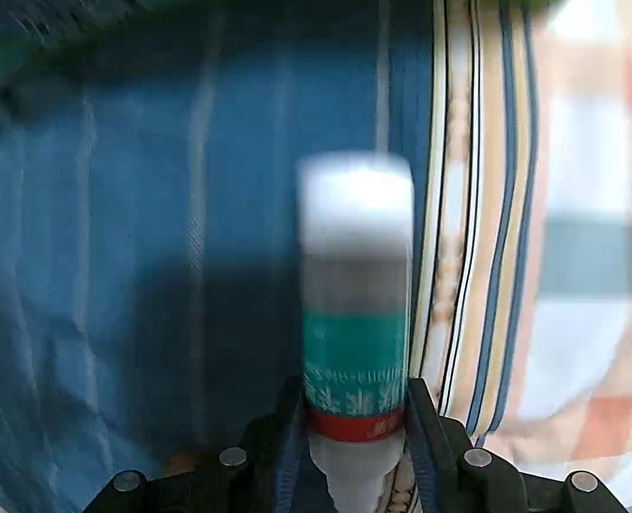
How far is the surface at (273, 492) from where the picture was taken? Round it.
6 cm
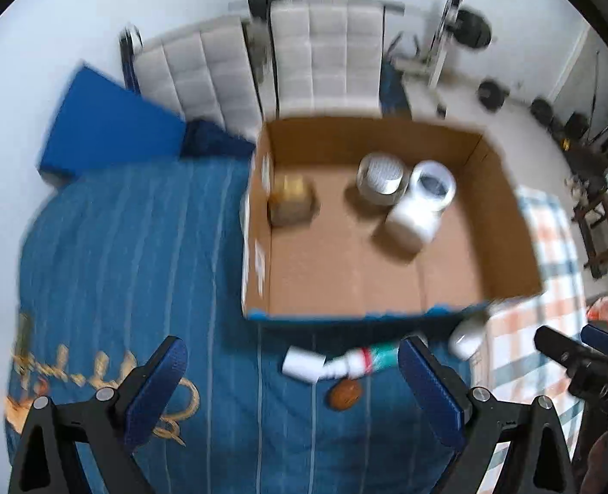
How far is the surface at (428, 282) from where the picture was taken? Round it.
30 cm
